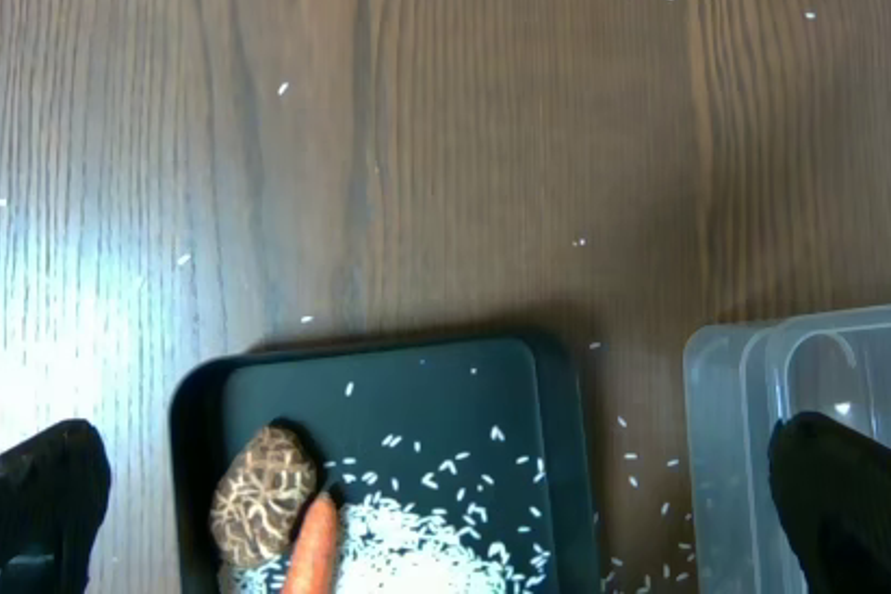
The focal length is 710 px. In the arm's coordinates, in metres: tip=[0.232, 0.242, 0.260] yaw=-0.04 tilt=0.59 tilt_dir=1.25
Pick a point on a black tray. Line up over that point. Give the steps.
Black tray: at (447, 389)
Spot straight below the gripper: (341, 327)
Offset right in the picture ~ 0.055 m
Offset up in the picture ~ -0.031 m
Picture right, in the arm's axes = (cos(yaw), sin(yaw)) = (cos(-0.04), sin(-0.04)) = (0.999, -0.040)
Picture up, in the arm's axes = (-sin(yaw), cos(yaw)) = (0.040, 0.999)
Move = offset right * picture right + offset up * picture up = 0.055 * (0.999, -0.040) + (-0.031) * (0.040, 0.999) = (0.054, -0.033) m
New position = tip + move = (0.232, 0.242) + (0.054, -0.033) = (0.286, 0.209) m
Distance to move = sqrt(0.054**2 + (-0.033)**2) = 0.063 m
Lined up to begin with (within 0.02 m)? 0.063 >= 0.02, so no
